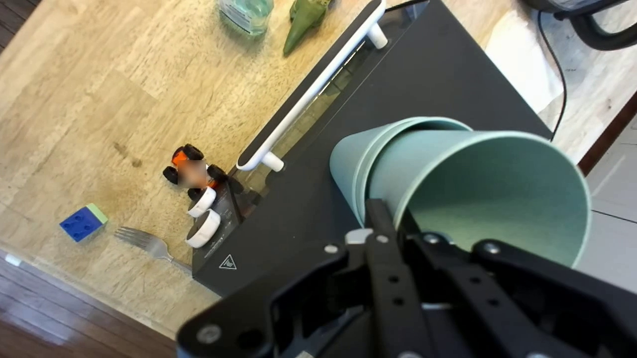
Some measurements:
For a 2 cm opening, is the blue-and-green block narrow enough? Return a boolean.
False
